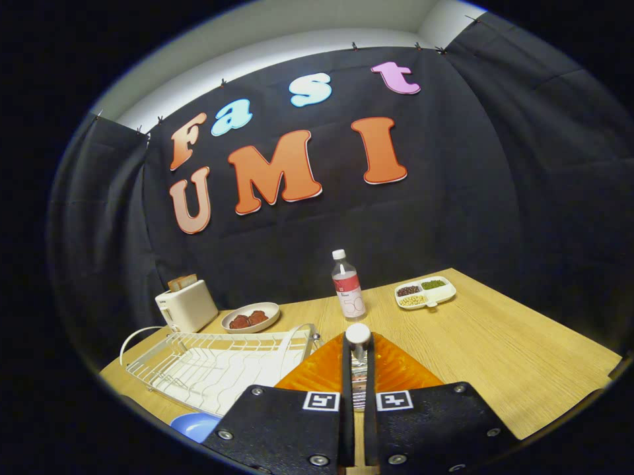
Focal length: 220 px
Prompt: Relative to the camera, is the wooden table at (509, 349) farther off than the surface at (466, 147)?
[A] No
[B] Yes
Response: [A] No

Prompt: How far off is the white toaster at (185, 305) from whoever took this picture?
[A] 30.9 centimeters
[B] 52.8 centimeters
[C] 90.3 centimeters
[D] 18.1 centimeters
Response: [B] 52.8 centimeters

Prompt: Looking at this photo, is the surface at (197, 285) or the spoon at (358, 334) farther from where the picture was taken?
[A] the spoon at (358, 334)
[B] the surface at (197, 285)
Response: [B] the surface at (197, 285)

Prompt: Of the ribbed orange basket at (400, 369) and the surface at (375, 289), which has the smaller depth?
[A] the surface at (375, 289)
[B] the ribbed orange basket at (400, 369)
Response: [B] the ribbed orange basket at (400, 369)

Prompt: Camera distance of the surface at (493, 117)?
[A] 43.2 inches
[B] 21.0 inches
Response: [B] 21.0 inches

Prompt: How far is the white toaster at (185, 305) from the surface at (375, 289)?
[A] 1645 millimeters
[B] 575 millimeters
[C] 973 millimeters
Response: [B] 575 millimeters

